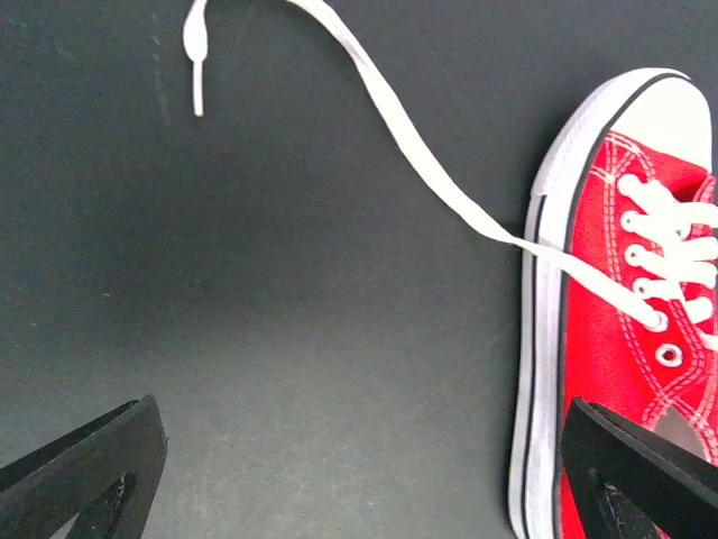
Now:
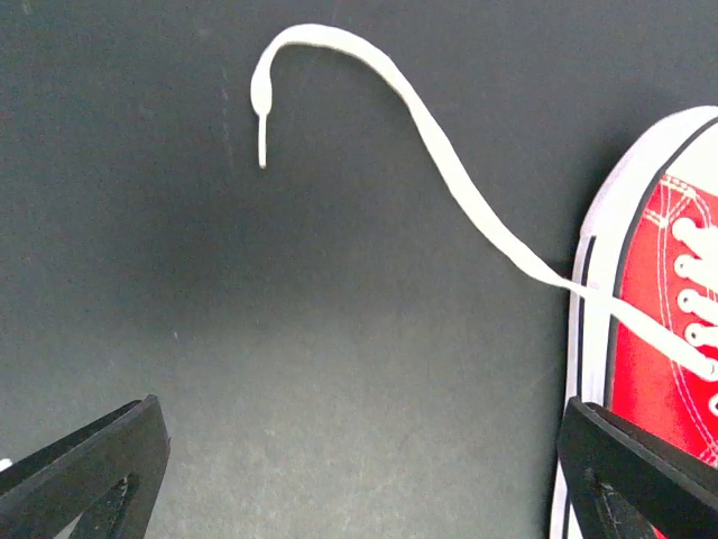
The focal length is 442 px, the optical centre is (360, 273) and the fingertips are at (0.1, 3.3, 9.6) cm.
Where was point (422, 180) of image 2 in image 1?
[370, 135]
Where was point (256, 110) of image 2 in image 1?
[190, 56]
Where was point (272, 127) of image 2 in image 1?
[208, 75]
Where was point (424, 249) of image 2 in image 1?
[375, 209]
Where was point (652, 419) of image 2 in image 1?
[603, 372]
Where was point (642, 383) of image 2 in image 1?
[593, 337]
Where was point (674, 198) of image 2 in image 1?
[620, 154]
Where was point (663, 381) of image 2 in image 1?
[613, 334]
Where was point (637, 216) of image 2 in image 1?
[585, 172]
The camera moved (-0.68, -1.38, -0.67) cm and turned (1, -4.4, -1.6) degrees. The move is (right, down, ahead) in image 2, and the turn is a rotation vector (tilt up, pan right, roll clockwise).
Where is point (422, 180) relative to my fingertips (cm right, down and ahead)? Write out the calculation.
Same point in image 1: (370, 135)
Lens distortion: small
With the camera's turn undone = (370, 135) rotated by (-1, 4.4, 1.6) degrees = (408, 144)
Shift in y = 144 − 180 = -36 px
Pixels from centre = 144 − 273 = -129 px
Depth = (focal length × move down − pixels from centre × move ahead) / shift = (442 × (-1.38) − (-129) × (-0.67)) / (-36) = (-609.96 − 86.43) / (-36) = -696.39 / (-36) = 19.3 cm
Right of the camera = (x − centre x) × depth / focal length = (422 − 360) × 19.3 / 442 = 2.7 cm
Down from the camera = (y − centre y) × depth / focal length = (180 − 273) × 19.3 / 442 = -4.1 cm
From the fingertips = (right, down, depth) − fingertips = (2.7, -4.1, 19.3) − (0.1, 3.3, 9.6) = (2.6, -7.4, 9.7) cm
Between the fingers? no
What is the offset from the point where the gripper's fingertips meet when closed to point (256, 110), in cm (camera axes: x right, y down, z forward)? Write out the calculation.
Same point in image 1: (190, 56)
Lens distortion: small
With the camera's turn undone = (190, 56) rotated by (-1, 4.4, 1.6) degrees = (235, 67)
Shift in y = 67 − 110 = -43 px
Pixels from centre = 67 − 273 = -206 px
Depth = (focal length × move down − pixels from centre × move ahead) / shift = (442 × (-1.38) − (-206) × (-0.67)) / (-43) = (-609.96 − 138.02) / (-43) = -747.98 / (-43) = 17.4 cm
Right of the camera = (x − centre x) × depth / focal length = (256 − 360) × 17.4 / 442 = -4.1 cm
Down from the camera = (y − centre y) × depth / focal length = (110 − 273) × 17.4 / 442 = -6.4 cm
From the fingertips = (right, down, depth) − fingertips = (-4.1, -6.4, 17.4) − (0.1, 3.3, 9.6) = (-4.2, -9.7, 7.8) cm
Between the fingers? no
